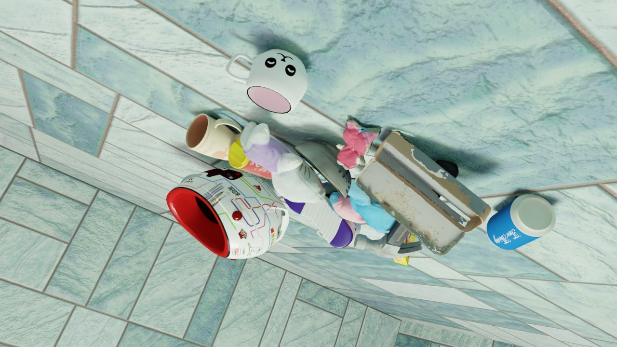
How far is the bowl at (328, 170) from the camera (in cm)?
89.4
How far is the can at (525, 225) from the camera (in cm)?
84.5
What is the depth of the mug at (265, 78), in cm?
66.2
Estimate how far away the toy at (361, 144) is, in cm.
80.6
